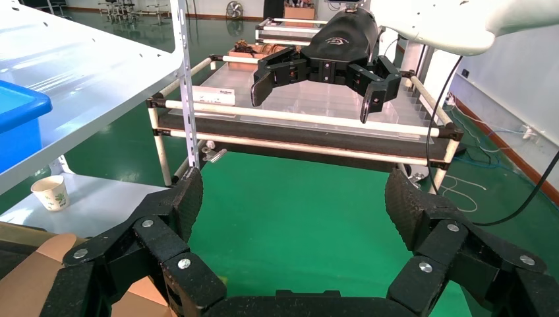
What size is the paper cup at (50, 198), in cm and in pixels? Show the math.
Actual size ≈ 9.4 cm
Edge pixels: (45, 178), (54, 210)
Apparent size = √((54 − 45)² + (210 − 178)²) = 33 px
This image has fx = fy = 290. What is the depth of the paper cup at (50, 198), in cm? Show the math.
Distance = focal length × actual size ÷ apparent size = 290 × 9.4 ÷ 33 = 82.6 cm
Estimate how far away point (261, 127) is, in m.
1.03
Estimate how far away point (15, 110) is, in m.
0.29
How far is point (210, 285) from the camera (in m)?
0.08
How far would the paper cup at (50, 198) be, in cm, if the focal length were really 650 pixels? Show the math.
Distance = focal length × actual size ÷ apparent size = 650 × 9.4 ÷ 33 = 185.2 cm
